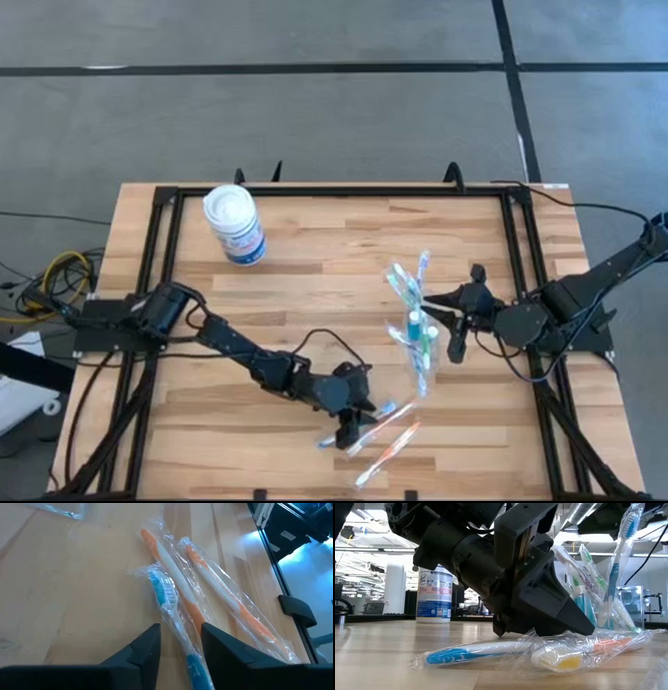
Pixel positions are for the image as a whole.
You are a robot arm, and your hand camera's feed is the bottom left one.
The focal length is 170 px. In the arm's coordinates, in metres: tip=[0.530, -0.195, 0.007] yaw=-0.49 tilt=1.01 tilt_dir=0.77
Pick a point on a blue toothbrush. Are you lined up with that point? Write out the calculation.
Blue toothbrush: at (172, 615)
Spot straight below the gripper: (177, 631)
Offset right in the image ≈ -0.005 m
Offset up in the image ≈ 0.010 m
Image right, in the arm's axes = (cos(yaw), sin(yaw)) = (cos(-0.49), sin(-0.49)) = (0.882, -0.471)
Image up, in the arm's axes = (-sin(yaw), cos(yaw)) = (0.471, 0.882)
Move = offset right · image right + offset up · image up = -0.005 · (0.882, -0.471) + 0.010 · (0.471, 0.882) = (0.000, 0.011) m
New position = tip + move = (0.530, -0.195) + (0.000, 0.011) = (0.530, -0.184) m
Distance to move = √(0.000² + 0.011²) = 0.011 m
Lined up (within 0.02 m)? 0.011 < 0.02, so yes
